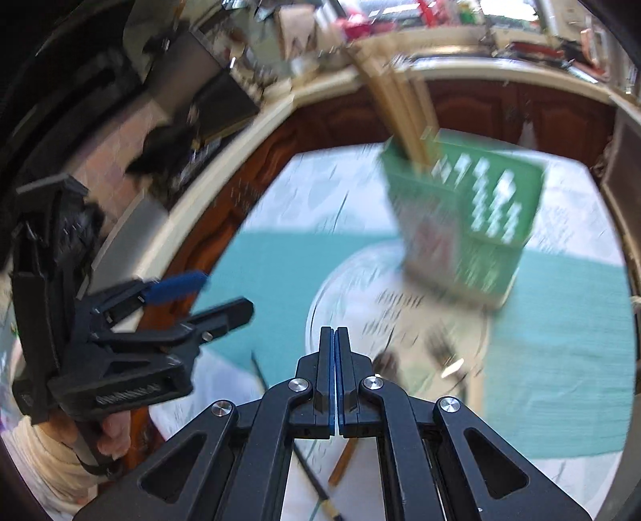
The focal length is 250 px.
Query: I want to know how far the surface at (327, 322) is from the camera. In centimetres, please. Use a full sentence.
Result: Measured from the camera, the surface at (327, 322) is 29.6 centimetres away.
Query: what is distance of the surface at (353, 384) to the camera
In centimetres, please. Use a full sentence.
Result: In this image, the depth of the surface at (353, 384) is roughly 8.4 centimetres.
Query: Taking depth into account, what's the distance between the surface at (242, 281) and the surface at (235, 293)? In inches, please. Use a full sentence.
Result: The surface at (242, 281) and the surface at (235, 293) are 0.9 inches apart.
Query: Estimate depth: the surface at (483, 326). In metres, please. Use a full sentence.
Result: The surface at (483, 326) is at a depth of 0.220 metres.
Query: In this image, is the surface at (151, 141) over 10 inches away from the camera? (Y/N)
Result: Y
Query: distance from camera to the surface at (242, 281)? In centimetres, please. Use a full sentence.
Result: The distance from the camera to the surface at (242, 281) is 39.7 centimetres.
